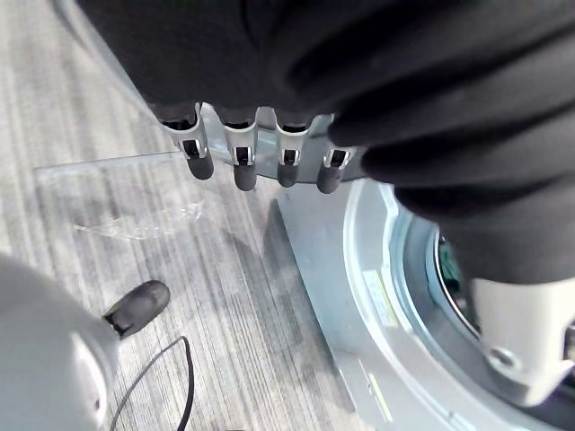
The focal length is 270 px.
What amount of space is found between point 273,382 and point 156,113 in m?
0.601

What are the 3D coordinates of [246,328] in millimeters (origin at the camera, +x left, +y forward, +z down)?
(103, 580, 222)

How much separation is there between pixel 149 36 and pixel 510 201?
9.9cm

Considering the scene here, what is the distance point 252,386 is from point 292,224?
1.161 ft

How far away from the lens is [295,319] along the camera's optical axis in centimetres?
60.8

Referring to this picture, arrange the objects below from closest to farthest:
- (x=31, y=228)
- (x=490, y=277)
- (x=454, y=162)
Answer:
1. (x=454, y=162)
2. (x=490, y=277)
3. (x=31, y=228)

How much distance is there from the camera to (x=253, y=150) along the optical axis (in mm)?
158

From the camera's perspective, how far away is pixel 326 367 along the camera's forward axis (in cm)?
60.4

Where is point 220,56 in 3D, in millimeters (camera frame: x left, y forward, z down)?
(19, 70, -43)

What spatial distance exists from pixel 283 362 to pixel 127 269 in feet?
1.217

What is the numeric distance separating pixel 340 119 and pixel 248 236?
55.5 centimetres

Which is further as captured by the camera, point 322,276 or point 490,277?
point 322,276

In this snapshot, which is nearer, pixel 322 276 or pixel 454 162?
pixel 454 162

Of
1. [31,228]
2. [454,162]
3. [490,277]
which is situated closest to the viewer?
[454,162]

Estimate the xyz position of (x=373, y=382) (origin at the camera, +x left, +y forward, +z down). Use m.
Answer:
(-0.174, 0.608, 0.354)

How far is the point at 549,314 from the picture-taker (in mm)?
91

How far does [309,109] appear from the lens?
77mm

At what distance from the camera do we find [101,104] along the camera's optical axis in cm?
56.7

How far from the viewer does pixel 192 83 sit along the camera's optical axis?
8.1 centimetres

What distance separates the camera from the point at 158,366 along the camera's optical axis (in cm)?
52.0

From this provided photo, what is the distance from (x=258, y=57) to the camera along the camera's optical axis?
2.68 inches

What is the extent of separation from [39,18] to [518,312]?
89.6cm

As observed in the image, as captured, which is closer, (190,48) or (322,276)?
(190,48)
